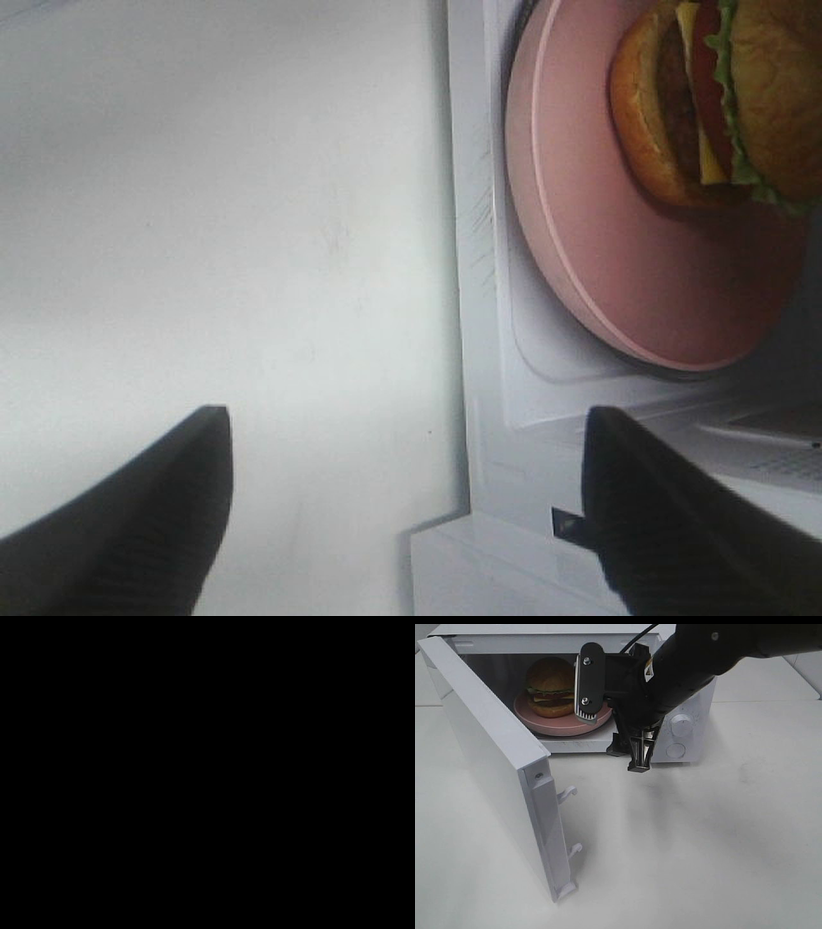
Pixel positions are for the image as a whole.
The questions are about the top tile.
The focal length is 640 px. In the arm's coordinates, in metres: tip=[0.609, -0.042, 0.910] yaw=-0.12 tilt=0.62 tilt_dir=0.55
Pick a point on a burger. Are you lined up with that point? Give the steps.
Burger: at (752, 103)
Where the gripper would land if lowered vertically: (207, 362)
Error right in the image ≈ 0.185 m
Error up in the image ≈ 0.104 m
Image right, in the arm's axes = (cos(yaw), sin(yaw)) = (cos(-0.12), sin(-0.12)) = (0.993, -0.120)
Image up, in the arm's axes = (-sin(yaw), cos(yaw)) = (0.120, 0.993)
Move = error right × image right + error up × image up = 0.185 × (0.993, -0.120) + 0.104 × (0.120, 0.993) = (0.196, 0.081) m
Target = tip + move = (0.609, -0.042) + (0.196, 0.081) = (0.805, 0.039) m
Length of the move = √(0.196² + 0.081²) = 0.212 m
Lined up (within 0.02 m)? 0.212 ≥ 0.02, so no
